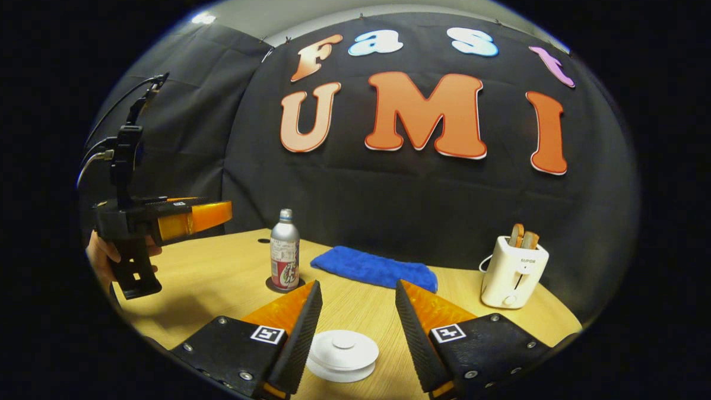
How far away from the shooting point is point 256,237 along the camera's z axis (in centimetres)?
68.0

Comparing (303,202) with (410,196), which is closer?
(410,196)

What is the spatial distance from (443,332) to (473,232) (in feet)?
1.688

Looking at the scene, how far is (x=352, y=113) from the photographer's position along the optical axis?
60.5cm

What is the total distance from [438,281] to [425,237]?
158 mm

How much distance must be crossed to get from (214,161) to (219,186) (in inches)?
6.32

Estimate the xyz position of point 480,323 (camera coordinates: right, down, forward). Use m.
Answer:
(0.063, 0.070, 0.059)

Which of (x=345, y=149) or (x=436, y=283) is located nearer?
(x=436, y=283)

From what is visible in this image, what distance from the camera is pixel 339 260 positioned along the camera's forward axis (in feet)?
1.731

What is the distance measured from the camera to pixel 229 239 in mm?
619

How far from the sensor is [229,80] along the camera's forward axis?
77.6 cm

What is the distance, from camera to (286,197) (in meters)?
0.749

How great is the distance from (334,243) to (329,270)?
0.641ft

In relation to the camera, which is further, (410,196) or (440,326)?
(410,196)

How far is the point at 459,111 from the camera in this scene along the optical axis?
1.428 ft

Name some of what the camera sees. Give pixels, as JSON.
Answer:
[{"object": "teacup", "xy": [339, 372]}]

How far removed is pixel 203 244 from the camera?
1.676ft

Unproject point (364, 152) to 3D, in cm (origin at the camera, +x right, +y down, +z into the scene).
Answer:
(2.9, -17.4, 59.2)
